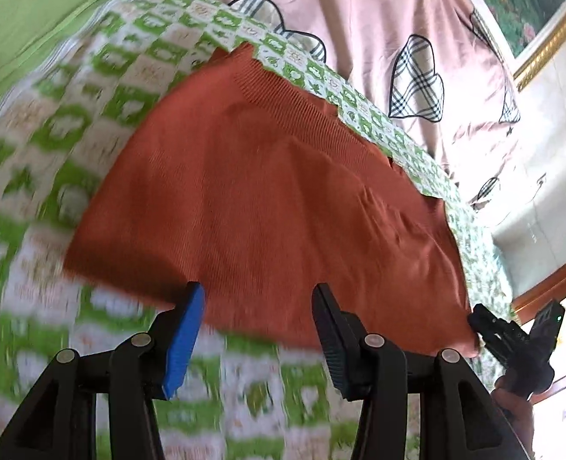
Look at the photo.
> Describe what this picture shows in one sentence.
A rust-red piece of clothing lies spread on a green and white patterned cloth, with black gripper fingers in front of it and a pink fabric with checked patches behind.
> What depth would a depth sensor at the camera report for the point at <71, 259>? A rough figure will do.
~10 cm
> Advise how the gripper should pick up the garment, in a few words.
Pinch a near edge and lift gently.
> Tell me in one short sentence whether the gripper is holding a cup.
No, the gripper isn't holding a cup.
